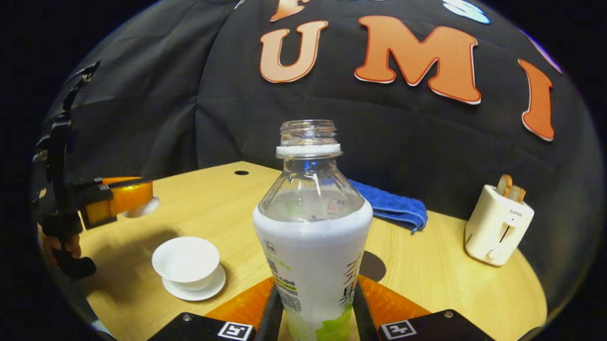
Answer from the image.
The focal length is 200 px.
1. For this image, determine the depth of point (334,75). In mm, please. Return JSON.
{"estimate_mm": 516}
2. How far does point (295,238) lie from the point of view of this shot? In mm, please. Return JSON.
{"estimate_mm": 64}
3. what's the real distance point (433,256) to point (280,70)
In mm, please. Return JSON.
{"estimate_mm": 745}
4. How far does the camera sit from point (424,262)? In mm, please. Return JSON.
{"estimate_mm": 270}
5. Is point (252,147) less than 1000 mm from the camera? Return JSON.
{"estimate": true}
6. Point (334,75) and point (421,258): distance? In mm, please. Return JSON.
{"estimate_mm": 578}
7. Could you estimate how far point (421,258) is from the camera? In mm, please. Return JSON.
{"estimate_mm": 285}
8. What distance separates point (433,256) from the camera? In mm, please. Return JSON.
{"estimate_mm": 288}
